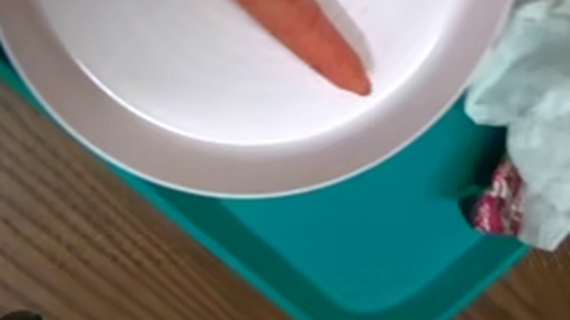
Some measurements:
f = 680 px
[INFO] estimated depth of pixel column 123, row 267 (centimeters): 29.2
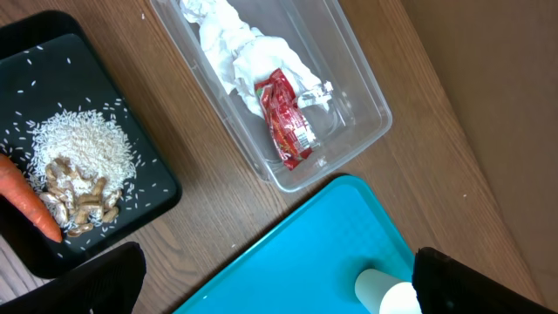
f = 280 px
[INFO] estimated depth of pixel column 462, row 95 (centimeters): 51.1
